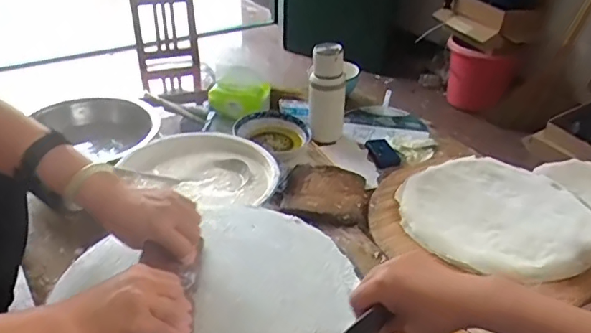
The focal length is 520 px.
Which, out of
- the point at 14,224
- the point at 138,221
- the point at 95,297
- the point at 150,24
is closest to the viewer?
the point at 95,297

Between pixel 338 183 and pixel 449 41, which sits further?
pixel 449 41

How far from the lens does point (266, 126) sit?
1.204 meters

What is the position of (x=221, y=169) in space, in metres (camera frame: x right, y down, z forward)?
(-0.139, 0.006, 0.973)

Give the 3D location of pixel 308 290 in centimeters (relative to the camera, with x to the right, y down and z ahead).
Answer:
(1.5, 14.9, 62.7)

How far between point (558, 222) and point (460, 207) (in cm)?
18.0

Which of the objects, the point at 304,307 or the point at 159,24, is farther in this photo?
the point at 159,24

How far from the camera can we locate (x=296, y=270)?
651mm

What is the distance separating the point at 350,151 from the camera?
3.805ft

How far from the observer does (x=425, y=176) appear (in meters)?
1.080

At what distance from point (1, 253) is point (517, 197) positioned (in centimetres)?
93.5

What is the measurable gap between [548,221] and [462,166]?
19.9cm

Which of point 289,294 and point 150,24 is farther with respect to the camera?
point 150,24

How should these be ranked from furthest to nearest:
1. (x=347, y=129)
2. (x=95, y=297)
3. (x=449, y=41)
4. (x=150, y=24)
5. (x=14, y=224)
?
(x=449, y=41) → (x=150, y=24) → (x=347, y=129) → (x=14, y=224) → (x=95, y=297)

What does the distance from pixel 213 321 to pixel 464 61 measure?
2.428 m

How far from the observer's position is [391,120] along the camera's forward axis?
1.350 metres

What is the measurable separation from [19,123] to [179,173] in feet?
1.306

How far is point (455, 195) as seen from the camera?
40.93 inches

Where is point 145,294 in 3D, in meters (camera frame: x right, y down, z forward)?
(-0.143, 0.122, 0.496)

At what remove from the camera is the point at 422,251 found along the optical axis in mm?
896

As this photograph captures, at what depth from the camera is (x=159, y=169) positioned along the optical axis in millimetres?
995

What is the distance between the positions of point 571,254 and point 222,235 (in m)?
0.610

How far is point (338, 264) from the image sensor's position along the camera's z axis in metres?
0.660
